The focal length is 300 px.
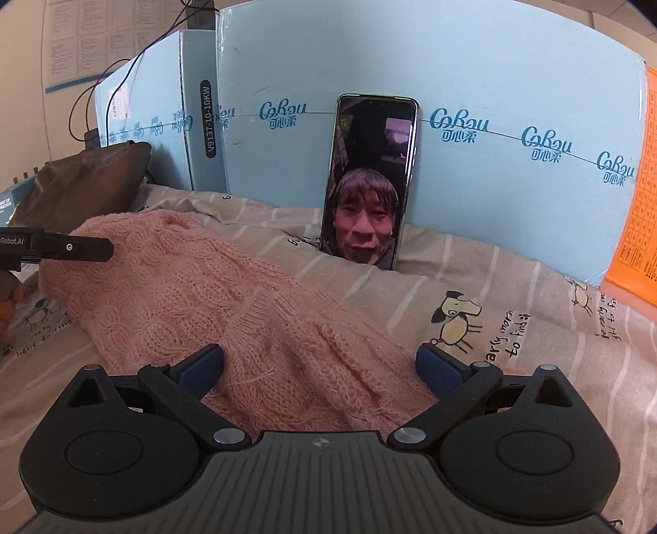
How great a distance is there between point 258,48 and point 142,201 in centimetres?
24.8

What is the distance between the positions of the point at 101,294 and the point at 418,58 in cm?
32.6

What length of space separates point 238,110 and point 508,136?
276mm

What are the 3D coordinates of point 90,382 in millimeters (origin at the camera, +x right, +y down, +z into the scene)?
(-66, 31, 66)

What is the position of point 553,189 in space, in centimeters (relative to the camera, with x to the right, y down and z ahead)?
(22.0, -7.9, 21.6)

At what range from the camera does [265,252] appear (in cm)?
27.6

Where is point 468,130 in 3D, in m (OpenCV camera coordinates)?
(0.133, -0.127, 0.226)

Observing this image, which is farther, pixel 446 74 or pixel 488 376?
pixel 446 74

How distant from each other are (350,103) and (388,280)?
0.528 ft

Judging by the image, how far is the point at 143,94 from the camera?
0.39 metres

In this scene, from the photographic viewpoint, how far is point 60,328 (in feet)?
0.63

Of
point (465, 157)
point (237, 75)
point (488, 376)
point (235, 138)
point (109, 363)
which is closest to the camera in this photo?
point (488, 376)

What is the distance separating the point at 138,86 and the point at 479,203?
21.25 inches

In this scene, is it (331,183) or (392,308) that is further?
(331,183)

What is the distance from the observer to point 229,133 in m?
0.32

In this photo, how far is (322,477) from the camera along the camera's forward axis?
0.05 meters

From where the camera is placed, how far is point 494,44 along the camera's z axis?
175 mm

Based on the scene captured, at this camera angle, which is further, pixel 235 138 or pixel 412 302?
pixel 235 138

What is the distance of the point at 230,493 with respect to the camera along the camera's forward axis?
0.04 metres

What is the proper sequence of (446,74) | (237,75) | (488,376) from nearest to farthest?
1. (488,376)
2. (446,74)
3. (237,75)

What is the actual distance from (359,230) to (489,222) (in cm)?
12.8

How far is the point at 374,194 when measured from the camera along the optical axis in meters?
0.26

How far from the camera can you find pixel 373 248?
0.27 metres
